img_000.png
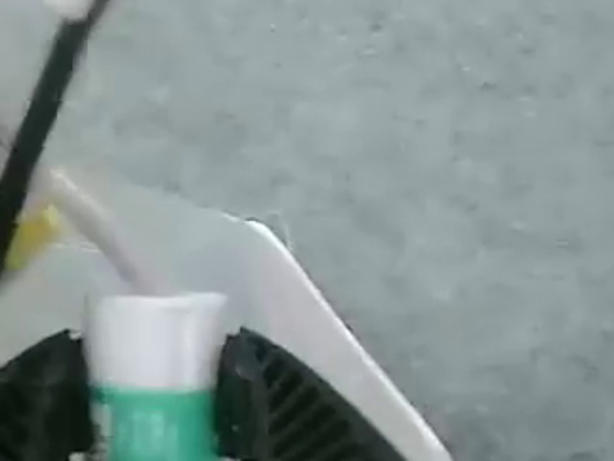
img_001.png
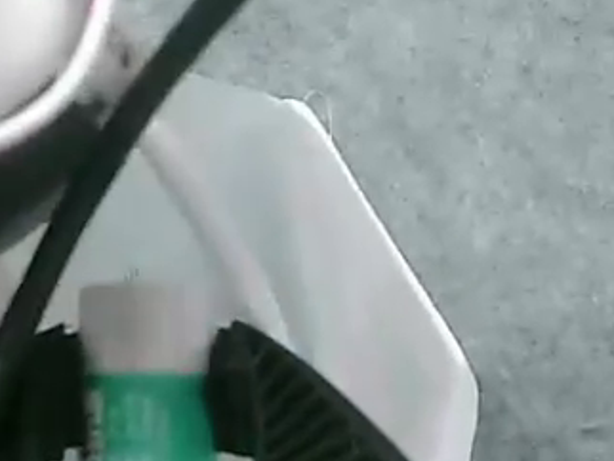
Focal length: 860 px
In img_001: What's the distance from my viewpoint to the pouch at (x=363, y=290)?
Approximately 31.5 centimeters.
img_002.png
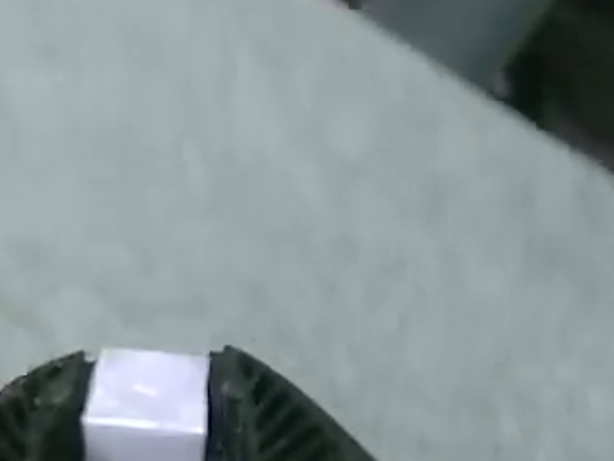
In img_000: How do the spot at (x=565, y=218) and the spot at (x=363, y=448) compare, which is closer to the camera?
The spot at (x=363, y=448) is the nearer one.
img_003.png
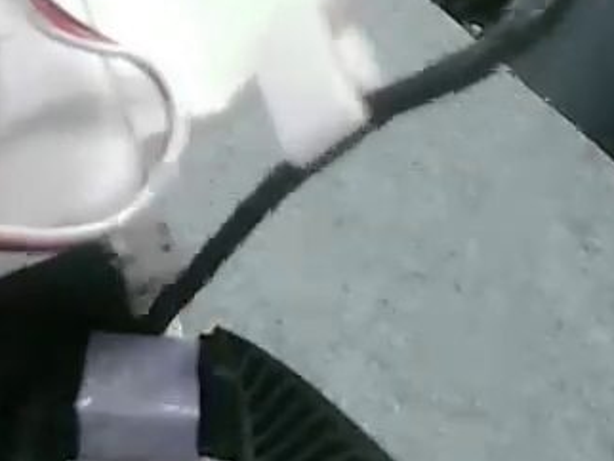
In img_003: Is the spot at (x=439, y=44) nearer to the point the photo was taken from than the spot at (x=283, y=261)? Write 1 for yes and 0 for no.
0
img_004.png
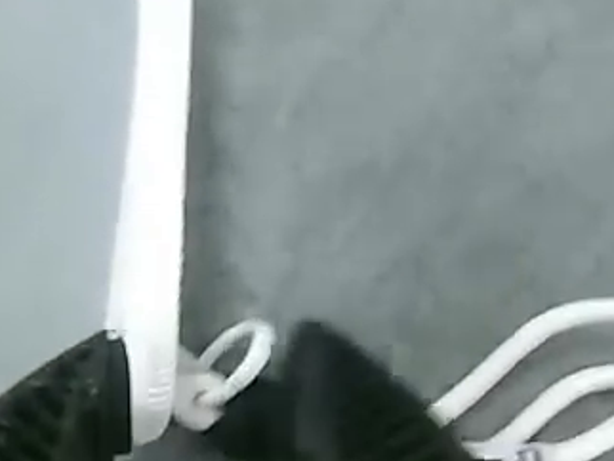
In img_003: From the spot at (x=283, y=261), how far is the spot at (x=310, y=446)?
Estimated: 29.8 centimeters.
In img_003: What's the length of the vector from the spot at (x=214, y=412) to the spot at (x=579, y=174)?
Somewhere around 42.1 centimeters.
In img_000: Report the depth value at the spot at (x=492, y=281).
Estimated at 36.2 centimeters.
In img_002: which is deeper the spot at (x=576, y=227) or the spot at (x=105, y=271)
The spot at (x=576, y=227) is the more distant one.
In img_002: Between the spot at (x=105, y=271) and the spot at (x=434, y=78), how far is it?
It's about 20.7 centimeters.
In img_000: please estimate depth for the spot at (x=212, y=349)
The spot at (x=212, y=349) sits about 13.0 centimeters away.
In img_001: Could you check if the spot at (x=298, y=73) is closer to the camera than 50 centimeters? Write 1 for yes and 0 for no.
1
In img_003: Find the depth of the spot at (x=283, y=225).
Depth: 41.7 centimeters.
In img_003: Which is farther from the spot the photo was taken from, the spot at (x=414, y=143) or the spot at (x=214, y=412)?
The spot at (x=414, y=143) is the more distant one.
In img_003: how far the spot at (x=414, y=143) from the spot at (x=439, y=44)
About 9.3 centimeters apart.
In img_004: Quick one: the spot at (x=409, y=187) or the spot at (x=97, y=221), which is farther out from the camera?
Farther: the spot at (x=409, y=187)
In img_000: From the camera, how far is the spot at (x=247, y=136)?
It's 37.6 centimeters away.
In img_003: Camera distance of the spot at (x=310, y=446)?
Roughly 10.7 centimeters.
